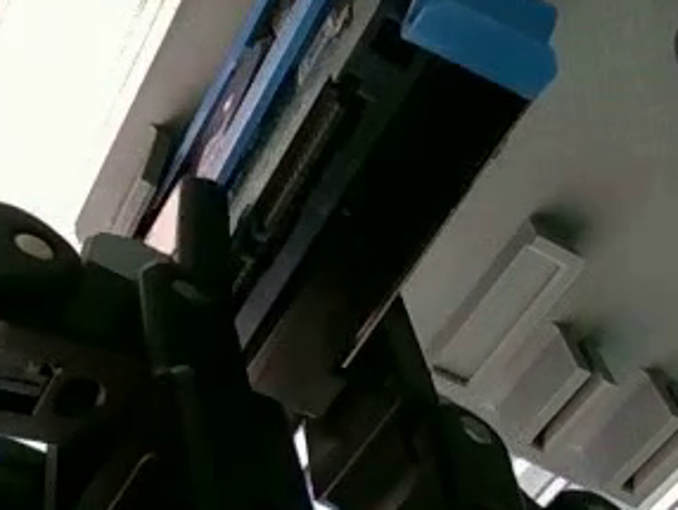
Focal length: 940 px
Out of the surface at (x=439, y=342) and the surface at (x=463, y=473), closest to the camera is the surface at (x=463, y=473).
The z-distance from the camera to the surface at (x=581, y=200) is 0.285 meters.
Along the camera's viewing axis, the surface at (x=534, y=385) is 0.300 meters out.
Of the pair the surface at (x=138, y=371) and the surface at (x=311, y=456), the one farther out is the surface at (x=311, y=456).
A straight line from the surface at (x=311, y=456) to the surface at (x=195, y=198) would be 0.043 meters long.
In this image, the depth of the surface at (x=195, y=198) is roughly 0.140 meters.
